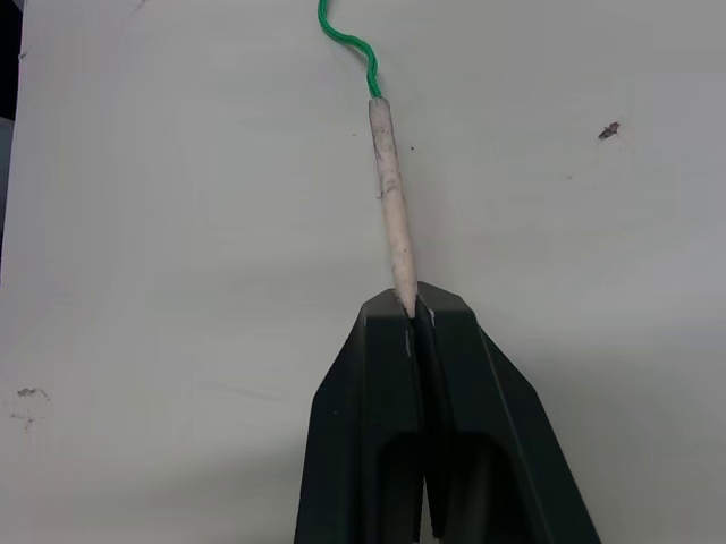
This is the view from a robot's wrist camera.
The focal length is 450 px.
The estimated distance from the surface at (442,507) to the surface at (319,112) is one hundred one millimetres.
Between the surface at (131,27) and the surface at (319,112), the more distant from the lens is the surface at (131,27).
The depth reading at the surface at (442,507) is sixty-four millimetres.
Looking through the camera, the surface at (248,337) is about one hundred one millimetres away.
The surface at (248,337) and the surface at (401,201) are forty-seven millimetres apart.
